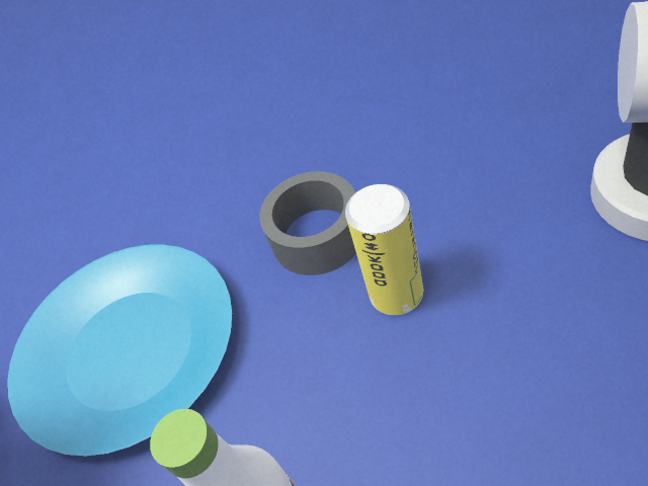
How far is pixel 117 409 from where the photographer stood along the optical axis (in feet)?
1.961

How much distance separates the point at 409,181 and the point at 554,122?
0.587 ft

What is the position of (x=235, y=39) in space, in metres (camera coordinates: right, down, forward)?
(-0.135, -0.309, 0.956)

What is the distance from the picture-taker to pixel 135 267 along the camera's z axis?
2.266ft

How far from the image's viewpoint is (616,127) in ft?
2.252

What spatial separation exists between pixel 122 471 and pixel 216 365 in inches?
4.87

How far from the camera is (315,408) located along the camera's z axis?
0.560m

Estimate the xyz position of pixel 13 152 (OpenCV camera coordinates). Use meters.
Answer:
(-0.445, -0.130, 0.900)

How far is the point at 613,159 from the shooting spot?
2.018 ft

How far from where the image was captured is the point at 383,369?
1.867 ft

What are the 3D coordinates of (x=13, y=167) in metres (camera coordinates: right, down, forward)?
(-0.434, -0.105, 0.878)

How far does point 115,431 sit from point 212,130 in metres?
0.417

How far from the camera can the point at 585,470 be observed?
1.578 ft

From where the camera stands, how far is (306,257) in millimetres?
627

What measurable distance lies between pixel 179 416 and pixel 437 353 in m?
0.302

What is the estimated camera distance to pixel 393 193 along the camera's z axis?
0.515 meters
